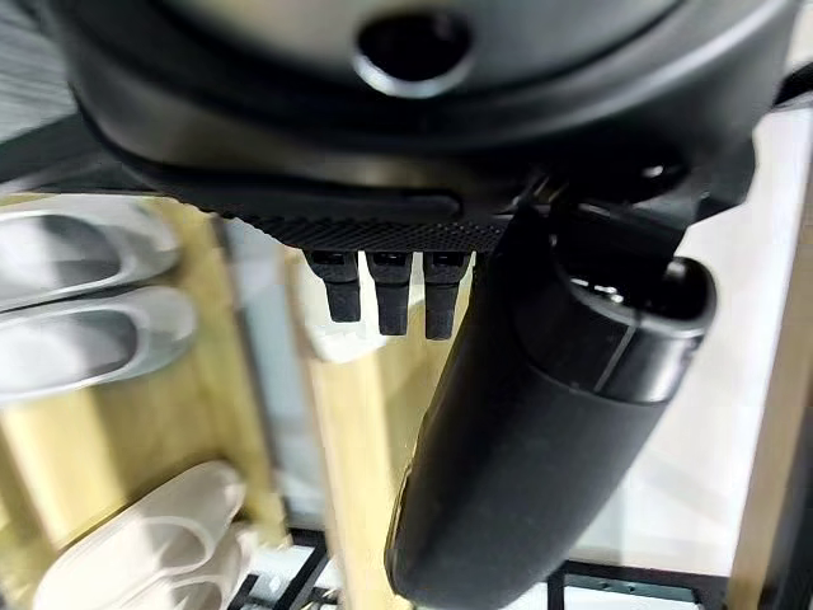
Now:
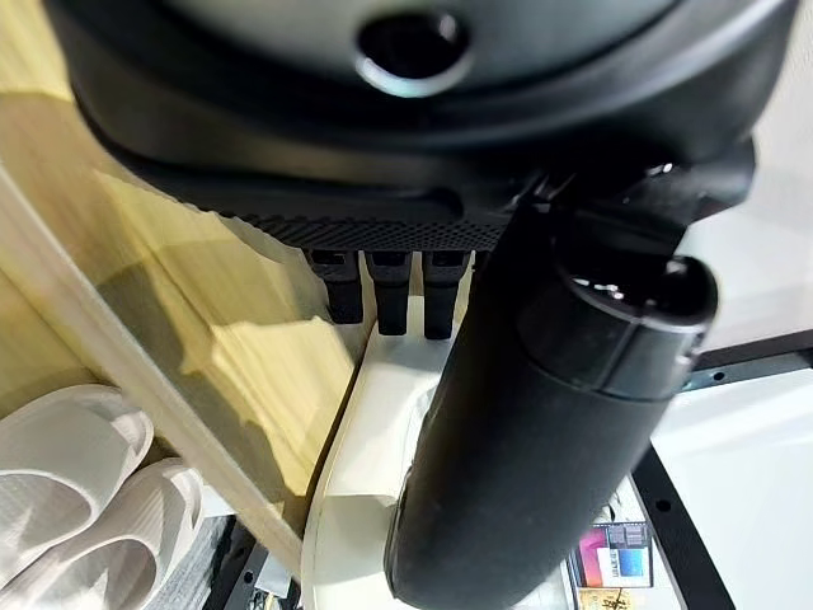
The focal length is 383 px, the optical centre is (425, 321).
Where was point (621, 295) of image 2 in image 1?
on the gripper
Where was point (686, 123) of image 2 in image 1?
on the gripper
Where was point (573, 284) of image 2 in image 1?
on the gripper
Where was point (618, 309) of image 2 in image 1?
on the gripper
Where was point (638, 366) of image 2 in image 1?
on the gripper
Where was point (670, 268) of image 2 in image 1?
on the gripper
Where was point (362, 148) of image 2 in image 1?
on the gripper
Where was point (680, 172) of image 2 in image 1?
on the gripper
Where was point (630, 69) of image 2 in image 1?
on the gripper
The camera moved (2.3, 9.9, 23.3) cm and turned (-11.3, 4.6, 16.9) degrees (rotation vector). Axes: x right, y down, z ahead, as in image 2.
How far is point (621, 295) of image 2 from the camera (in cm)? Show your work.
Same point in image 1: it moves with the camera, so can't triangulate
Depth by eye ≈ 4.9 cm
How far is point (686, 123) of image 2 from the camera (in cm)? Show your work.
Same point in image 1: it moves with the camera, so can't triangulate
Depth by eye ≈ 4.3 cm
